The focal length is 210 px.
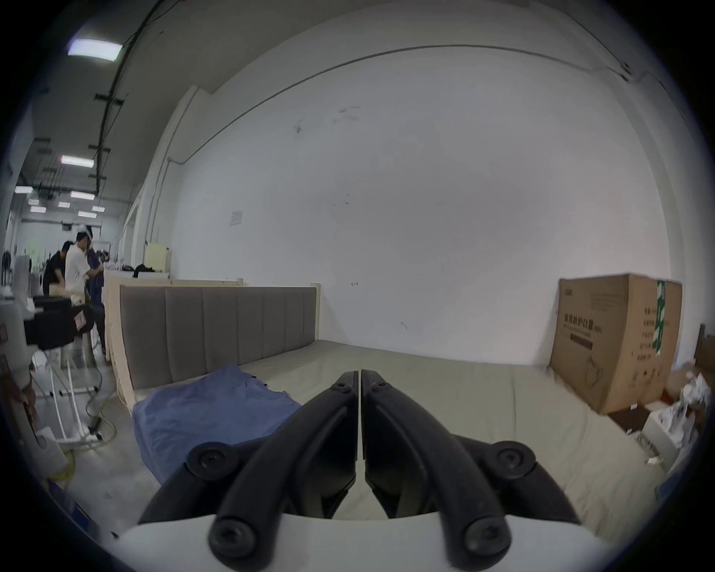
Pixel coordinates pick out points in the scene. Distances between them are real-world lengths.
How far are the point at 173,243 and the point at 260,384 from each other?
3.805 metres

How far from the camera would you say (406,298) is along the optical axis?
120.7 centimetres

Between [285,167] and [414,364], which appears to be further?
[285,167]

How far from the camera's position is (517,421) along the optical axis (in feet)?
1.454

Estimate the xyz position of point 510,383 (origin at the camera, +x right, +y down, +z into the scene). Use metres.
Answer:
(0.675, 0.425, 0.708)

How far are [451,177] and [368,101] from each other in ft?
3.329

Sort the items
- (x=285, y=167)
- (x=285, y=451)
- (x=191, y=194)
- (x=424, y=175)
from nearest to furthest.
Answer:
(x=285, y=451), (x=424, y=175), (x=285, y=167), (x=191, y=194)

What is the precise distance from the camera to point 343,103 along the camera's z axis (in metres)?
1.399

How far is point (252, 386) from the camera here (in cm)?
63.2

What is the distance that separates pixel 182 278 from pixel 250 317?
2746mm

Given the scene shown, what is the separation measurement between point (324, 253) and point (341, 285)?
0.861ft

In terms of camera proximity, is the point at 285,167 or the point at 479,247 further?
the point at 285,167

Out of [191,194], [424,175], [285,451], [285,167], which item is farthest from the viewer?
[191,194]

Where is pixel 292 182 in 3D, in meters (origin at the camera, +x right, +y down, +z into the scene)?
(-0.542, -0.867, 1.580)

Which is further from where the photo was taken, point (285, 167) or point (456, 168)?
point (285, 167)

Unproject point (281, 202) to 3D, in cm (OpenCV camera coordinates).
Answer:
(-64.0, -70.4, 162.0)

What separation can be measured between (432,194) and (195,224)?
302.2cm

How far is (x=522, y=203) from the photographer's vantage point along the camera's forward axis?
0.911 m

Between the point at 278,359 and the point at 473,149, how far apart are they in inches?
65.19

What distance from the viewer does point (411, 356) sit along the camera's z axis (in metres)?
1.124

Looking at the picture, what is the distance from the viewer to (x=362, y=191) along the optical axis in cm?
132.3

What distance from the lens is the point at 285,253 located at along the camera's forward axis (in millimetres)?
1585

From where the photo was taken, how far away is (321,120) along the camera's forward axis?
58.43 inches
